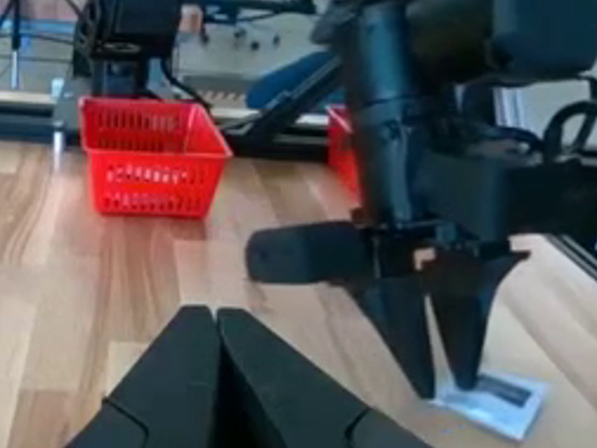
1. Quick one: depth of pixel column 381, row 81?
38.3 cm.
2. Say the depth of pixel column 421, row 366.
40.9 cm.
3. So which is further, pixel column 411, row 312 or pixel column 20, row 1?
Pixel column 20, row 1.
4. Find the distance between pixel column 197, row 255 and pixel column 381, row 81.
22.4 cm.
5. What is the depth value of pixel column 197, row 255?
55.2 cm.
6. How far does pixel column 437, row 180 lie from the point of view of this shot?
37.6 cm.
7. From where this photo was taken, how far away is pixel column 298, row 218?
64.9 cm.
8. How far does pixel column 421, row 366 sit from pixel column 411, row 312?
2.9 cm.
